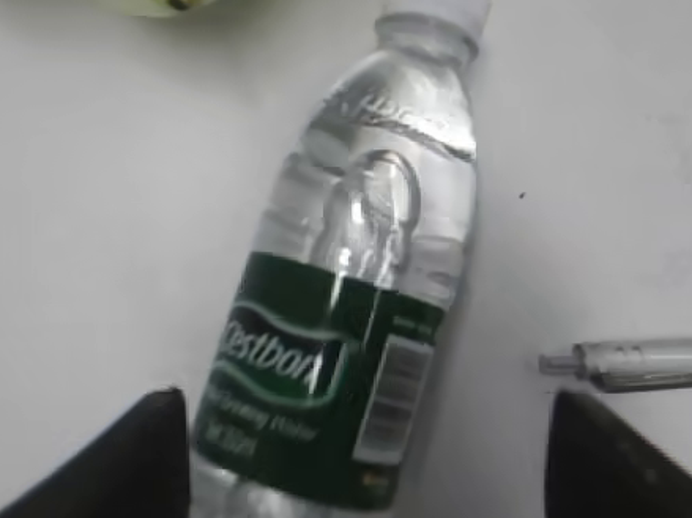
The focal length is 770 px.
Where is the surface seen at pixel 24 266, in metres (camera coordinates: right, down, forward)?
(-0.102, 0.002, 0.248)

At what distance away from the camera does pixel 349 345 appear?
192 millimetres

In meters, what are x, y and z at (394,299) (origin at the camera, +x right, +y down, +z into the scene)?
(0.012, 0.010, 0.195)

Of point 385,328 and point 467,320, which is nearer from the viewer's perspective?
point 385,328

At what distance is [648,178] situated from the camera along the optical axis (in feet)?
0.82

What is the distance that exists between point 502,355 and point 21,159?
0.17 meters

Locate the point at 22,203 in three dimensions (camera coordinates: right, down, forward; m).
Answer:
(-0.103, -0.018, 0.250)

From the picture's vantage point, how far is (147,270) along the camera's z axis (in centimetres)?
24.8

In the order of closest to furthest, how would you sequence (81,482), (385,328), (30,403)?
(81,482) → (385,328) → (30,403)

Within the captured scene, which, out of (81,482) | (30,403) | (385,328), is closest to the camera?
(81,482)

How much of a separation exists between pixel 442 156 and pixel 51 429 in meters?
0.15

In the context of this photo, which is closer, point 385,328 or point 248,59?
point 385,328

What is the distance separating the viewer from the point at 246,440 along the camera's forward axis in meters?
0.19

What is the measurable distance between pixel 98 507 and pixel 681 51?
0.24 meters

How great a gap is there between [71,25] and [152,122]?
1.67 inches

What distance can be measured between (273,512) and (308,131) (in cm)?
10.1

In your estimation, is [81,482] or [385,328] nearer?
[81,482]

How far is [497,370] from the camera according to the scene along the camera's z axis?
0.804 ft

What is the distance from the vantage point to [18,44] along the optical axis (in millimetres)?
255

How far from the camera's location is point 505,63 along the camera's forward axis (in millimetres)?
254

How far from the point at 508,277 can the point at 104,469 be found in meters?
0.18

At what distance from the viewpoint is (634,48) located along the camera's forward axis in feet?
0.84

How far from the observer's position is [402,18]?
0.709 ft
